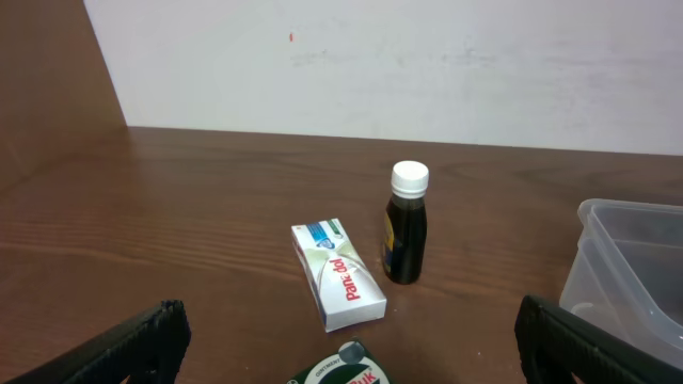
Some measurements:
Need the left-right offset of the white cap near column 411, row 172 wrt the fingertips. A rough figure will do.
0.05 metres right.
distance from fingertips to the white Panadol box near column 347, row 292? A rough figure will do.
Close to 0.19 metres.
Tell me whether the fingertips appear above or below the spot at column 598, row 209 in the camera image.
The fingertips appear below the spot at column 598, row 209 in the camera image.
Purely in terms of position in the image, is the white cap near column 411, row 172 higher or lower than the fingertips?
The white cap near column 411, row 172 is higher in the image.
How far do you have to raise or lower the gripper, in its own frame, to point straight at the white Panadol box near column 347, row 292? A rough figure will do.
Go 0.12 metres down.
